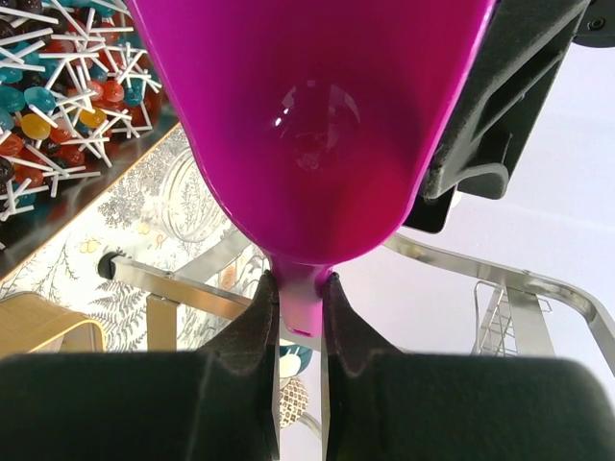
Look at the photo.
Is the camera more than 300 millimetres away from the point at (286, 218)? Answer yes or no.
No
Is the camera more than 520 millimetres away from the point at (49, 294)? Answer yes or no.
No
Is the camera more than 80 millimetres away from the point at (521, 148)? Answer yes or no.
Yes
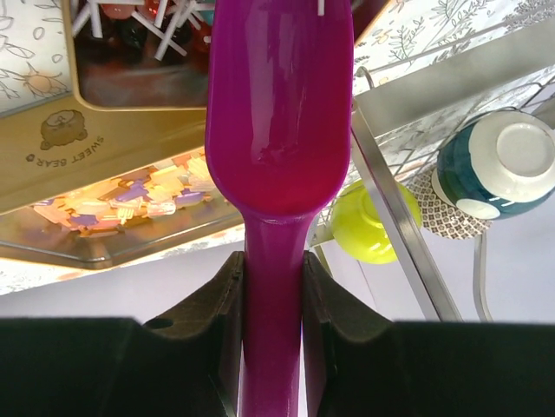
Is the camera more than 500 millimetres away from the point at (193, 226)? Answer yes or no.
No
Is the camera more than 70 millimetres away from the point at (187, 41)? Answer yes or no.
Yes
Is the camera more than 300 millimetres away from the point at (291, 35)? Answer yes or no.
No
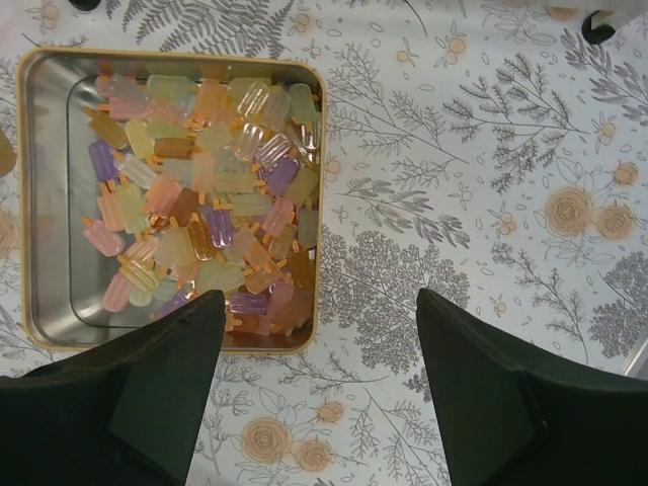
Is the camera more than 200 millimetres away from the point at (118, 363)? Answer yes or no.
No
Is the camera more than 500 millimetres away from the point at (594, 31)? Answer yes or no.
No
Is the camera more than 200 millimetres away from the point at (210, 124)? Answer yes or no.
Yes
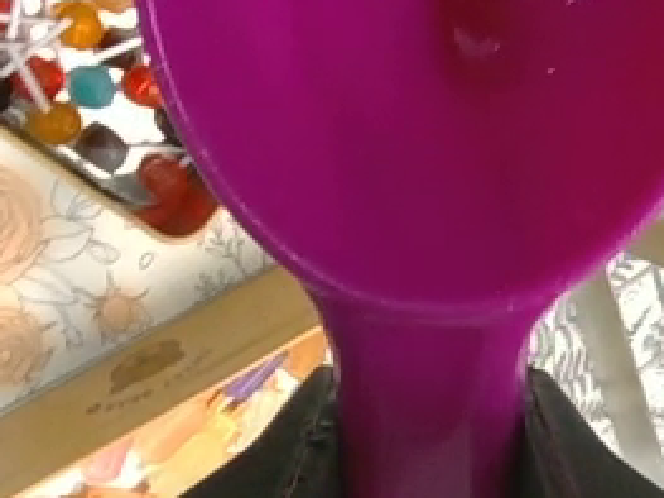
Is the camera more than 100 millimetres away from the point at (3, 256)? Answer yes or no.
Yes
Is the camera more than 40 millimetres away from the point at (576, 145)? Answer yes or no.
Yes
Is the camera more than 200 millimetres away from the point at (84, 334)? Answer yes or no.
Yes
